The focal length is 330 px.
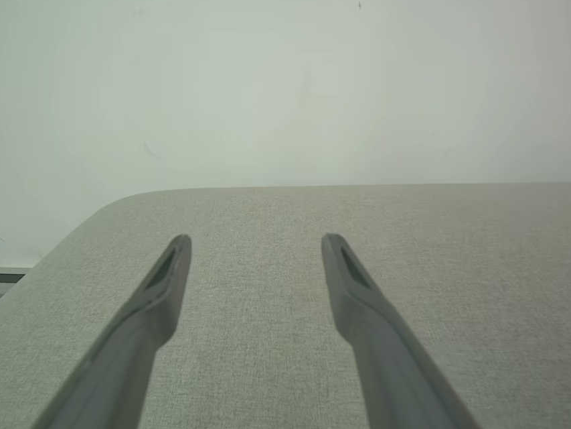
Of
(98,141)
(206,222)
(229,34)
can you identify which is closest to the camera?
(206,222)

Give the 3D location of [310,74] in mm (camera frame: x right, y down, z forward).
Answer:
(43, -250, 603)

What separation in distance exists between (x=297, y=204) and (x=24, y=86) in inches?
24.37

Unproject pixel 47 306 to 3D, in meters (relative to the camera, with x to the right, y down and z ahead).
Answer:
(-0.225, 0.087, 0.280)

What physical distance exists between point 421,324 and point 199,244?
23.1 cm

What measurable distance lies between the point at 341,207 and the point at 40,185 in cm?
69.5

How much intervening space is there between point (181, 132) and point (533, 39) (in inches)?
25.08

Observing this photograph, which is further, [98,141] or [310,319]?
[98,141]

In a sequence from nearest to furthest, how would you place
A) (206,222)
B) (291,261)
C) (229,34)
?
(291,261) < (206,222) < (229,34)

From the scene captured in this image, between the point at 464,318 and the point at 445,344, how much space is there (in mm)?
32

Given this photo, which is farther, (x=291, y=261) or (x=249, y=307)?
(x=291, y=261)

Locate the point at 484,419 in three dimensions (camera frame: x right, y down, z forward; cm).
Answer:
(12.1, 12.4, 19.7)

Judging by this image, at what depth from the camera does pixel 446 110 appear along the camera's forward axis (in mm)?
630

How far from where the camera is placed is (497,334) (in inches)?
9.70

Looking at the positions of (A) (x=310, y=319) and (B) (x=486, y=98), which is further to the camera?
(B) (x=486, y=98)

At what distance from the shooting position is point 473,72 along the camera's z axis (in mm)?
602

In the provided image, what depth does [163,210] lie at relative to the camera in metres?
0.45

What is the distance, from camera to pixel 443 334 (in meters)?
0.25

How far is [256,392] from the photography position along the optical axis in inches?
8.29

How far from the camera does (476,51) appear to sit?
58.8 centimetres

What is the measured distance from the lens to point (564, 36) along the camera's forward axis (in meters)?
0.58

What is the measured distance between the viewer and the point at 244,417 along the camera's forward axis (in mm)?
196

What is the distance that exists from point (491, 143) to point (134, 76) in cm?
68.7
